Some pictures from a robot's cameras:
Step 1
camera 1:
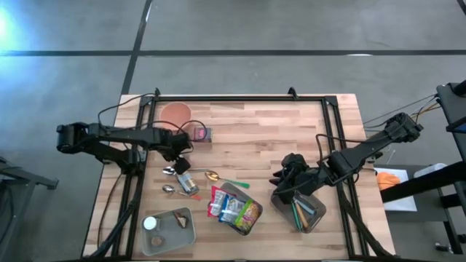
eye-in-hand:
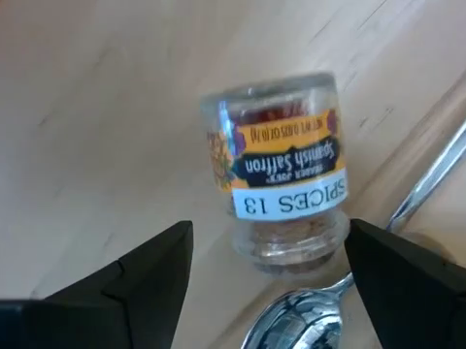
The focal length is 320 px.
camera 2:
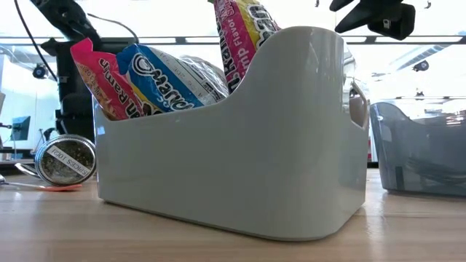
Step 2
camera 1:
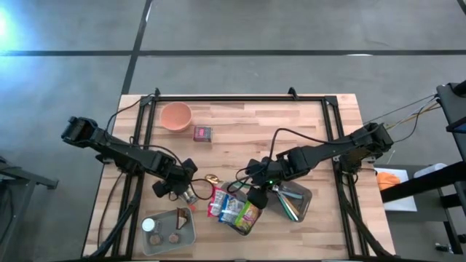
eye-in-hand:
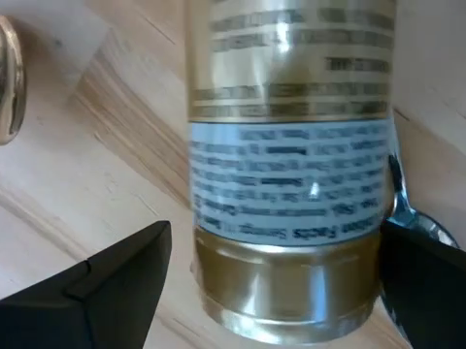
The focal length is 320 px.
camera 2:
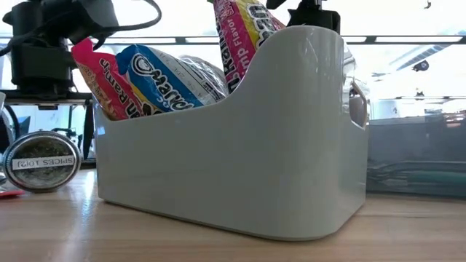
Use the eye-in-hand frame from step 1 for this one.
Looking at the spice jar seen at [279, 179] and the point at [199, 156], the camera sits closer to the spice jar seen at [279, 179].
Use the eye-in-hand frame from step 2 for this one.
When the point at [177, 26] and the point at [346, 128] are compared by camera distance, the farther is the point at [177, 26].
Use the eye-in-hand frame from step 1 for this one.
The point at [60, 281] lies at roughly 12.8 cm from the camera.
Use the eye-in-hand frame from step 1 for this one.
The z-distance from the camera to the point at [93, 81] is 11.2 cm.
